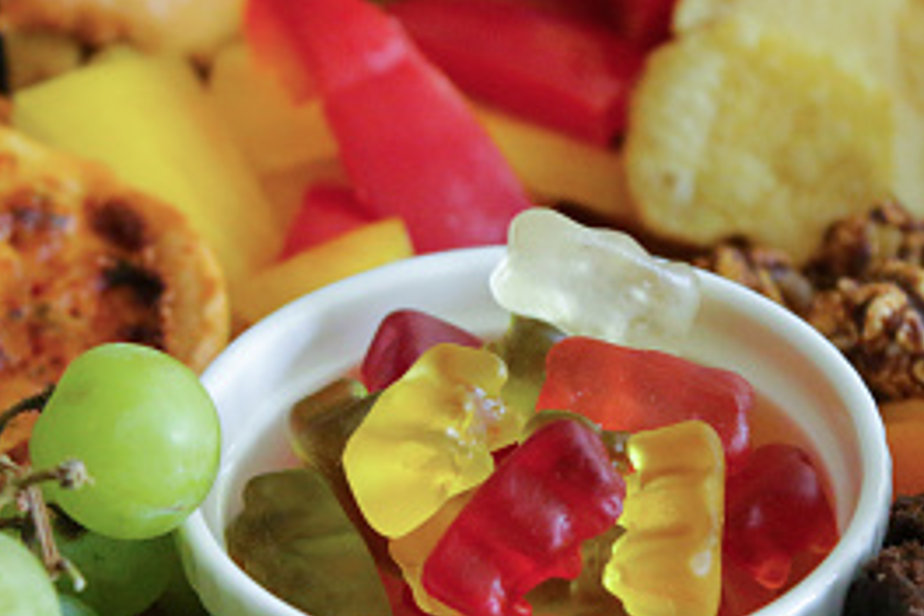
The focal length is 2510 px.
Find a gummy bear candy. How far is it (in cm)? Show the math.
Position in the image: (645, 390)
Edge pixels: (547, 369), (747, 414)
Size in the image = sqrt((747 - 547)^2 + (414 - 369)^2) = 205 px
True size: about 2.1 cm
Distance from the camera = focal length * true size / size in the image = 2510 * 2.1 / 205 = 25.7 cm
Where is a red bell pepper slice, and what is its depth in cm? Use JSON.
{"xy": [386, 113], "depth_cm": 33.9}
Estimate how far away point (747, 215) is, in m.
0.344
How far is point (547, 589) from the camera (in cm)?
25.6
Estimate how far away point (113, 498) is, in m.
0.242
